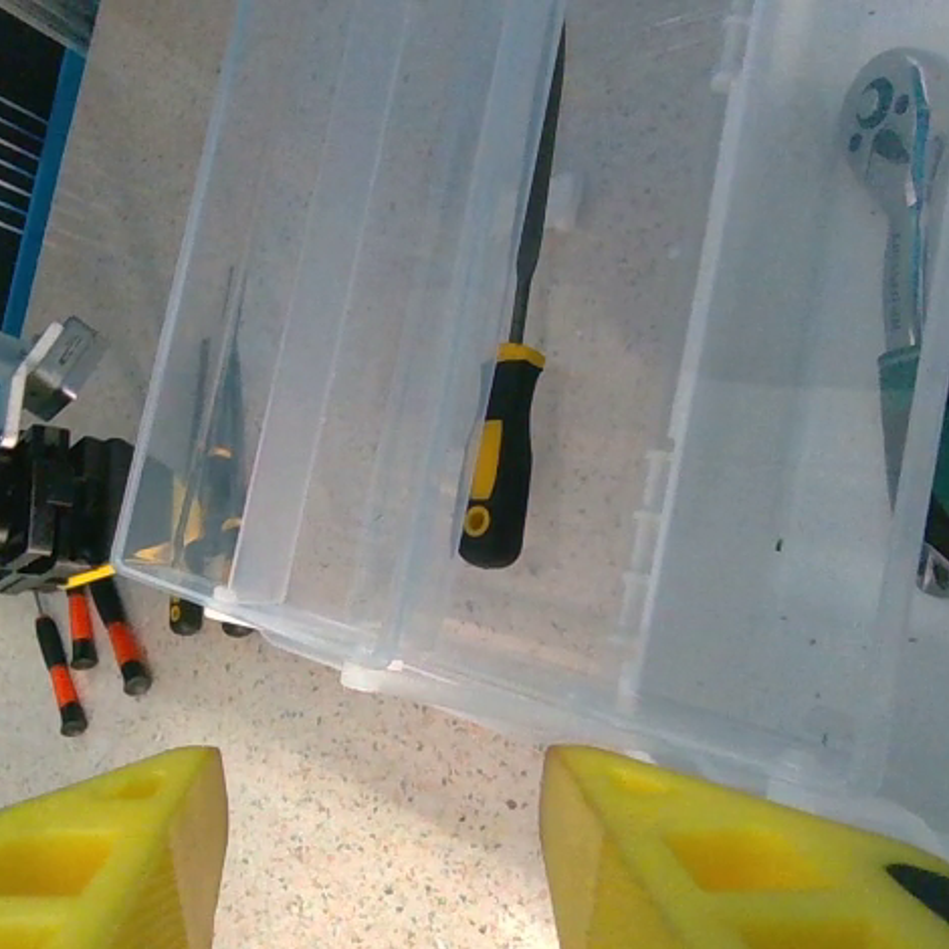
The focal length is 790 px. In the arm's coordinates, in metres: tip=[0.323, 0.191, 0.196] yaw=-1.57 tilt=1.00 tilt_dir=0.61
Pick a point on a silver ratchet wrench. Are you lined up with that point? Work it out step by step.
Silver ratchet wrench: at (903, 142)
Going straight down, the gripper lands at: (809, 751)
Gap right in the picture ≈ 0.055 m
Gap up in the picture ≈ 0.162 m
Picture right, in the arm's axes = (cos(yaw), sin(yaw)) = (cos(-1.57), sin(-1.57)) = (0.001, -1.000)
Picture up, in the arm's axes = (-sin(yaw), cos(yaw)) = (1.000, 0.001)
Move = gap right × picture right + gap up × picture up = 0.055 × (0.001, -1.000) + 0.162 × (1.000, 0.001) = (0.162, -0.055) m
Goal = tip + move = (0.323, 0.191) + (0.162, -0.055) = (0.485, 0.136) m
Length of the move = √(0.162² + (-0.055)²) = 0.171 m
Lined up (within 0.02 m)? 0.171 ≥ 0.02, so no
